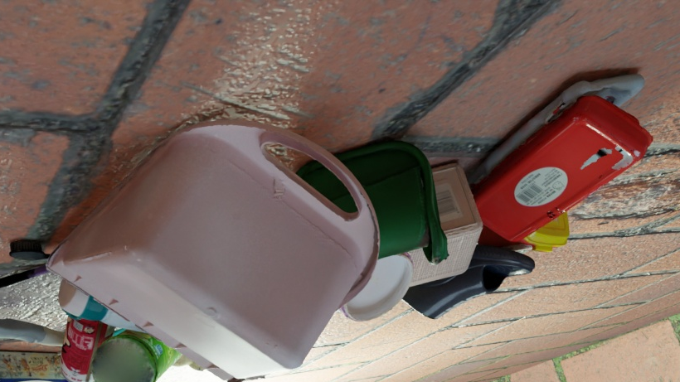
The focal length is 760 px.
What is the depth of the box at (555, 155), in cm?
73.1
